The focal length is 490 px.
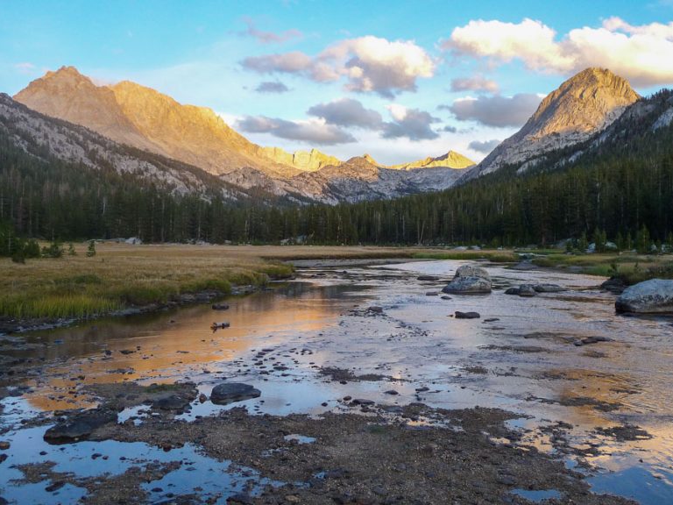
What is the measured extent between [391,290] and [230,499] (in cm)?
3738

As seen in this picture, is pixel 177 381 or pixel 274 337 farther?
pixel 274 337

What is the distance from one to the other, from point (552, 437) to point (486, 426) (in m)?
1.52

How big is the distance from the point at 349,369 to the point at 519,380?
5946mm

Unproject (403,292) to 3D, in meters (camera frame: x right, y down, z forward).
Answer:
(6.03, 3.59, 43.50)

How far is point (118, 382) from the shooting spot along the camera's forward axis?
16.1 meters

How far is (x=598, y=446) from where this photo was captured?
10700 mm

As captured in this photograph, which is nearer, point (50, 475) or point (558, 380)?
point (50, 475)

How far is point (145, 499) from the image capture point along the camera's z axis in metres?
8.51

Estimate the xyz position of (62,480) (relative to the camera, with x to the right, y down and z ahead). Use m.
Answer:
(-5.17, 4.30, 9.36)

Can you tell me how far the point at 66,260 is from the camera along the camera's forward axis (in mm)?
49388

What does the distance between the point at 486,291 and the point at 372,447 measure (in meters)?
34.3

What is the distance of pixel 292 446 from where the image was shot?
10826mm

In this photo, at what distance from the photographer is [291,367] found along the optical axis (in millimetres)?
18223

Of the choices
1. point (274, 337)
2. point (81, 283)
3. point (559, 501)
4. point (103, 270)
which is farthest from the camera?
point (103, 270)

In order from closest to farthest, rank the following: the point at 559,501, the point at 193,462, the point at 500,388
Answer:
the point at 559,501 → the point at 193,462 → the point at 500,388

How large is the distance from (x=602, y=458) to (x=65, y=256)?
2359 inches

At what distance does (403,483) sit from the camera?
29.4 feet

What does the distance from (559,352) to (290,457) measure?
14.5 meters

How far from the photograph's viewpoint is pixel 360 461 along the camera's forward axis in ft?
32.7

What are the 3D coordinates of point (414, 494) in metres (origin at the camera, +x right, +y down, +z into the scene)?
(1.37, 4.26, 8.54)

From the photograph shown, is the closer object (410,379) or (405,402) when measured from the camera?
(405,402)

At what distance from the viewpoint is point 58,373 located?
17146mm
